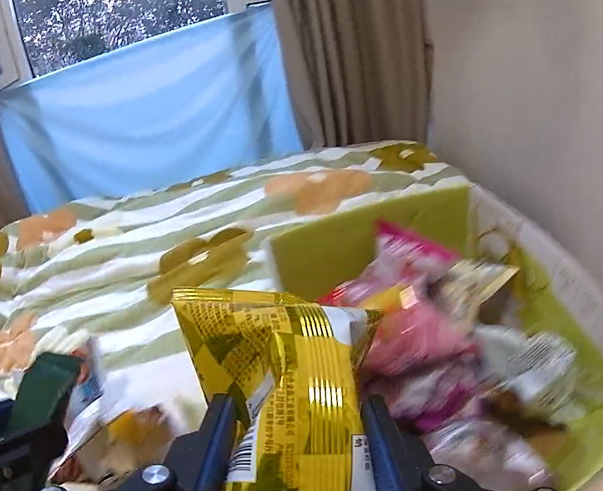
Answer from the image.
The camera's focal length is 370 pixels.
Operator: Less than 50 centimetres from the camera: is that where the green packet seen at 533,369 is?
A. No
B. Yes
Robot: B.
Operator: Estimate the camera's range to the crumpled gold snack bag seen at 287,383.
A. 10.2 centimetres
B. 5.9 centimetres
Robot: A.
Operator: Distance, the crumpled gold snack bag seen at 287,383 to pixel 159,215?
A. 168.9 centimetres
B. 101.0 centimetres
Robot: B.
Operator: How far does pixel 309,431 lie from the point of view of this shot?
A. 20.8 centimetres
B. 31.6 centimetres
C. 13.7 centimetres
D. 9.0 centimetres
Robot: D.
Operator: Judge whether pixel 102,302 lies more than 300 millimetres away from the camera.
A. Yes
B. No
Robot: A.
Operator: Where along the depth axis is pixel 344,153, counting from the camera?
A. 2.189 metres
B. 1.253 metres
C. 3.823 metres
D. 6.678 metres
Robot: B.
